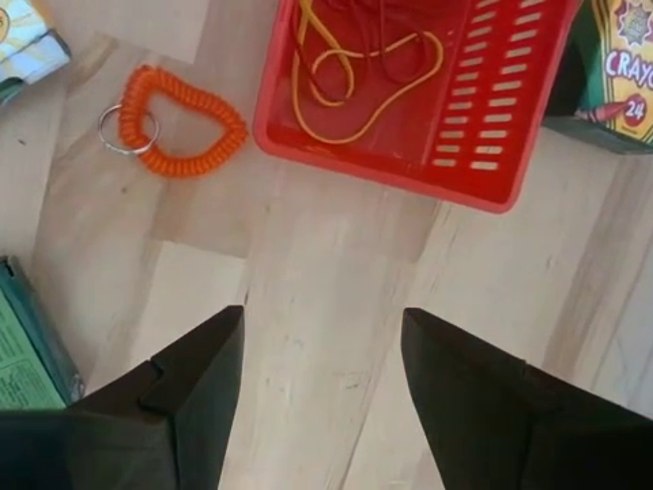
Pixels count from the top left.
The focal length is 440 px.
### Held up as a printed transparency and seen from its printed side, which side of the small crayon pack near (x=640, y=40) would the orange coil near (x=150, y=80) be on, left or right?
Left

### Nudging the small crayon pack near (x=640, y=40) sideways with fingers on its left side in the camera's view: toward the gripper or away from the gripper?
Away from the gripper

